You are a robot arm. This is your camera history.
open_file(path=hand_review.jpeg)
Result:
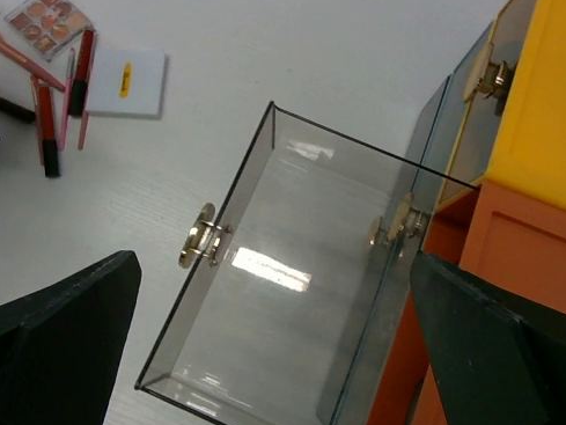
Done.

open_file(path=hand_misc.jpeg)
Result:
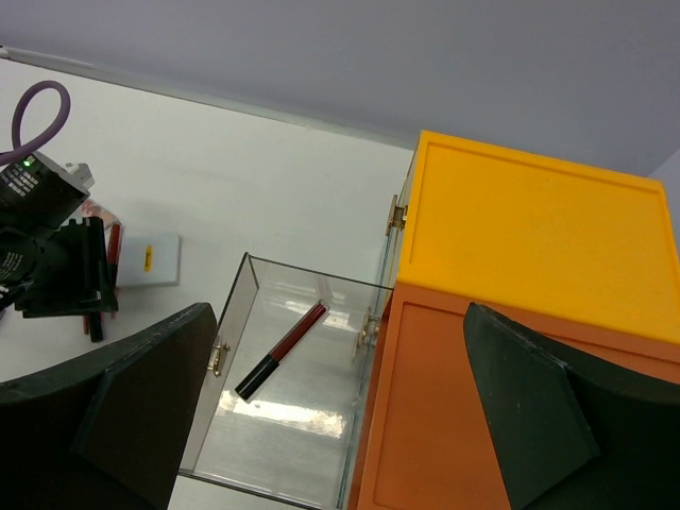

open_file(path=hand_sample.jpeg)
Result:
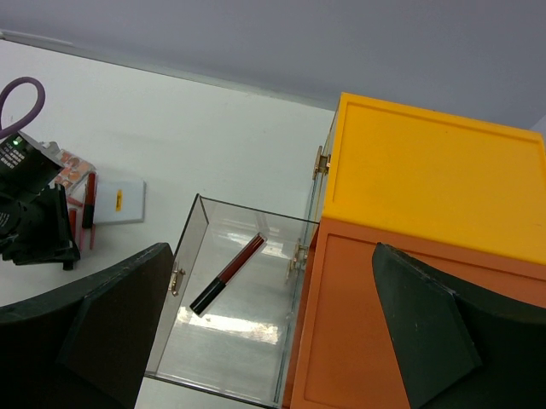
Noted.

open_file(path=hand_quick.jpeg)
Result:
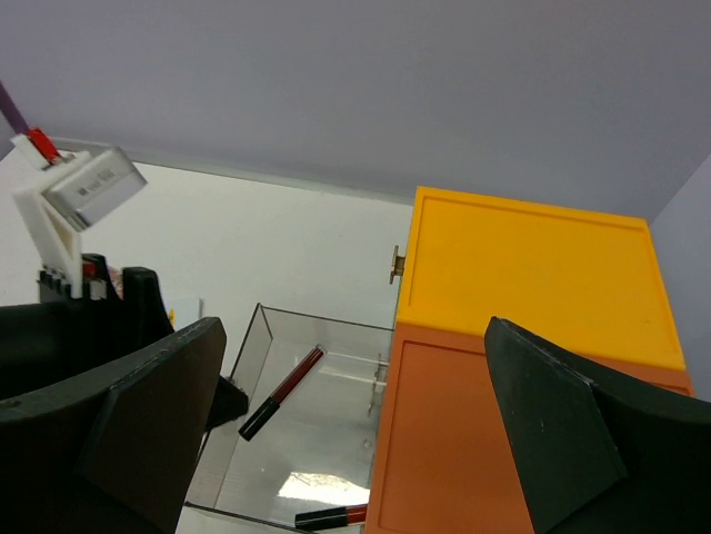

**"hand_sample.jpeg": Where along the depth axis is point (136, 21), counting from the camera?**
64.1cm

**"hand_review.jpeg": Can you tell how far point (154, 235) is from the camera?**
44.6cm

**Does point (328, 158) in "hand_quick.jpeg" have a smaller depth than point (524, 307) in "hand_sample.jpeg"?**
no

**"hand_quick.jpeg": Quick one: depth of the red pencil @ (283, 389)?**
39.1cm

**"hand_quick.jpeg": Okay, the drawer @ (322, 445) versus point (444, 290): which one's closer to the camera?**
point (444, 290)

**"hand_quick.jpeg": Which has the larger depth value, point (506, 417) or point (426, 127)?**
point (426, 127)

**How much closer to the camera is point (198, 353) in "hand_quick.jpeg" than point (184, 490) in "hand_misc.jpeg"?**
31.2cm

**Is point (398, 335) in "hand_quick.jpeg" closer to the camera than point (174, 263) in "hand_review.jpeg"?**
yes

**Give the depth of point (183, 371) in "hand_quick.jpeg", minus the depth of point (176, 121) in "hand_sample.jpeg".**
-52.7cm

